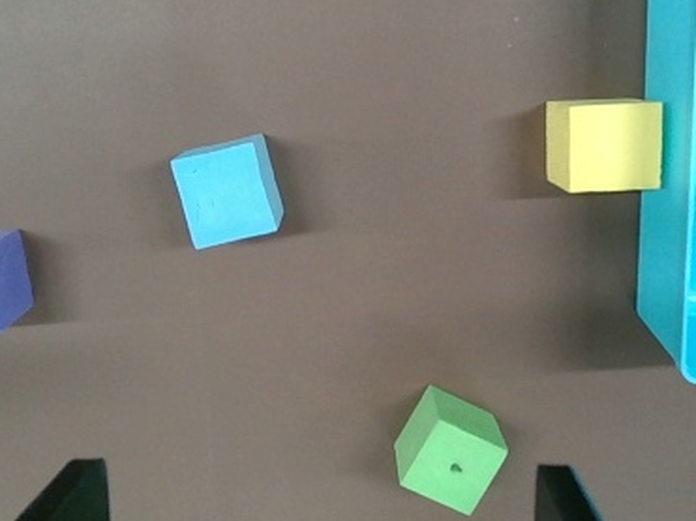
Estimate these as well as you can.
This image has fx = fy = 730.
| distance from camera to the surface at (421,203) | 546 millimetres |
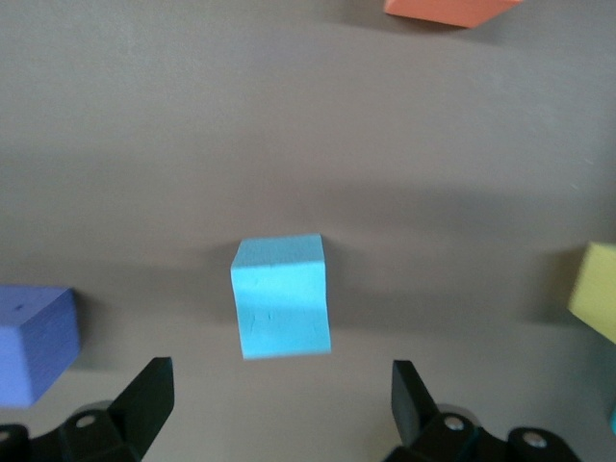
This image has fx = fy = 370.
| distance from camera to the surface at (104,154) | 256 millimetres |
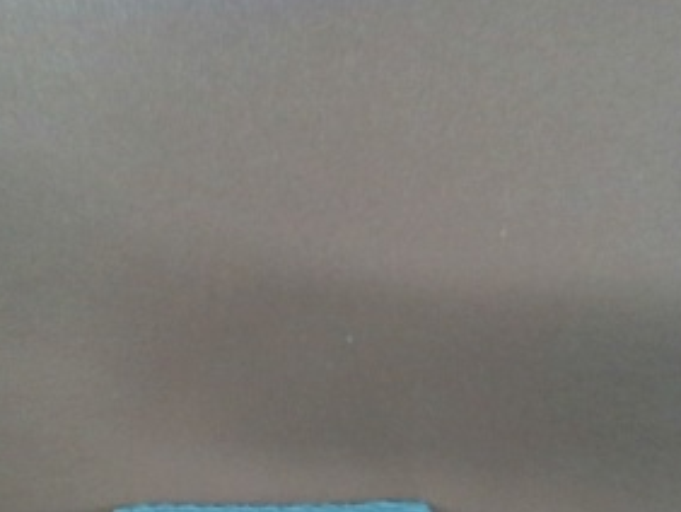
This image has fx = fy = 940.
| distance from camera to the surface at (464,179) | 163 millimetres |
